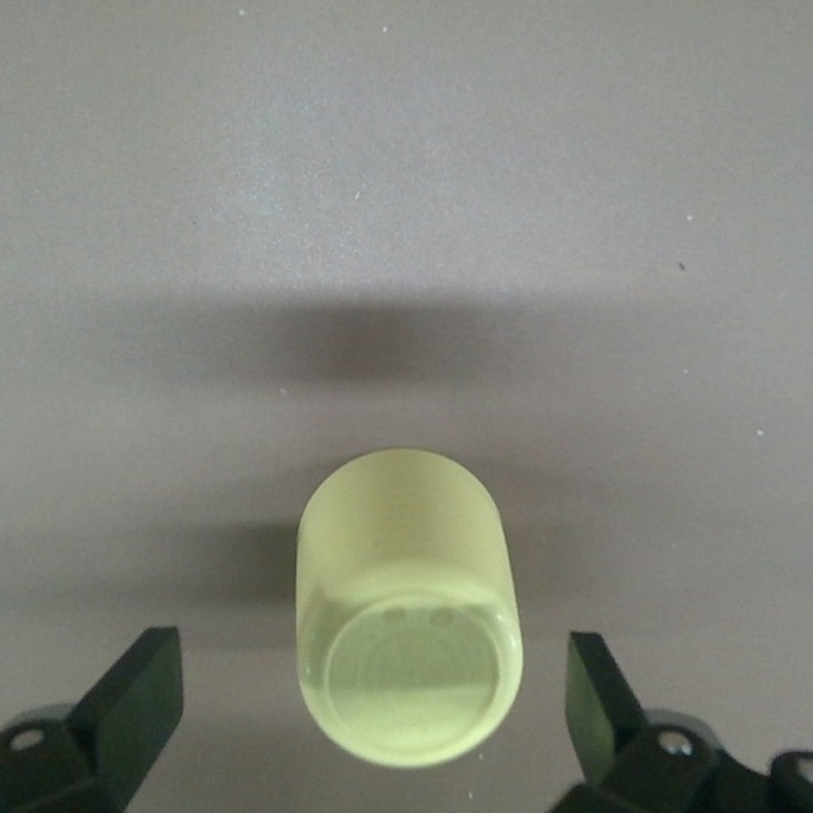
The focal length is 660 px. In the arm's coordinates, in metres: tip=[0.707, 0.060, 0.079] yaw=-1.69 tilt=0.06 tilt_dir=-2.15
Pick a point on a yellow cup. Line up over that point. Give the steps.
Yellow cup: pixel (407, 608)
Where the gripper would land: (381, 647)
Gap right in the image: about 0.007 m
Gap up in the image: about 0.013 m
Image right, in the arm's axes = (cos(yaw), sin(yaw)) = (cos(-1.69), sin(-1.69)) = (-0.119, -0.993)
Image up, in the arm's axes = (-sin(yaw), cos(yaw)) = (0.993, -0.119)
Move = gap right * image right + gap up * image up = 0.007 * (-0.119, -0.993) + 0.013 * (0.993, -0.119) = (0.012, -0.008) m
Goal = tip + move = (0.707, 0.060) + (0.012, -0.008) = (0.719, 0.052) m
Length of the move = sqrt(0.012^2 + (-0.008)^2) = 0.014 m
Lined up already (within 0.02 m)? 0.014 < 0.02, so yes
